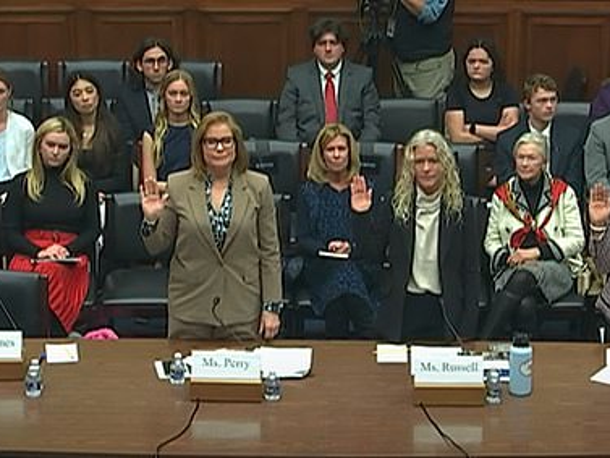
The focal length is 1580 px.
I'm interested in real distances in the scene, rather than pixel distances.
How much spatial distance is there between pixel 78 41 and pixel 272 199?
3875 millimetres

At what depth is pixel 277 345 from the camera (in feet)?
17.6

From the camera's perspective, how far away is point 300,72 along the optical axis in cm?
845

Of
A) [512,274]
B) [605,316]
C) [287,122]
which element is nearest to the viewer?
[605,316]

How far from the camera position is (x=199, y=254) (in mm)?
5801

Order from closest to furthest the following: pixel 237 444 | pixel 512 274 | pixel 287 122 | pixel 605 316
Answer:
1. pixel 237 444
2. pixel 605 316
3. pixel 512 274
4. pixel 287 122

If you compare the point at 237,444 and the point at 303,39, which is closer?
the point at 237,444

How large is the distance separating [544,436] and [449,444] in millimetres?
285

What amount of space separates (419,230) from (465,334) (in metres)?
0.45

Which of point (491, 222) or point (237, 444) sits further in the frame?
point (491, 222)

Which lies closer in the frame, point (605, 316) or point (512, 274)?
point (605, 316)

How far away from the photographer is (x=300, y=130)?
8.38m

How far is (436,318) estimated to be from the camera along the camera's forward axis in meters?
6.39

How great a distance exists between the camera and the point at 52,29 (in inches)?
370

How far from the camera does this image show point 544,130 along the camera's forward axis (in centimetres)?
773

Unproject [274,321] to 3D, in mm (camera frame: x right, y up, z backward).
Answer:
(-113, -339, -5822)

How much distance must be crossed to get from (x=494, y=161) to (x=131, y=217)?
1.87m

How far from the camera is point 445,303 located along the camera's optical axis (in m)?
6.32

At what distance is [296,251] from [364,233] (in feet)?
1.34

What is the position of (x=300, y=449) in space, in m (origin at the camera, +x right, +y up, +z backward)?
(-0.01, -0.62, -4.44)

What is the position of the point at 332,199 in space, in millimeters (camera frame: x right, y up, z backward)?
(119, 125, -6819)

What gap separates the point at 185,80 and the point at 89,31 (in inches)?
77.4

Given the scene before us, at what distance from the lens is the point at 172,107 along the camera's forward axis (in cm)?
767
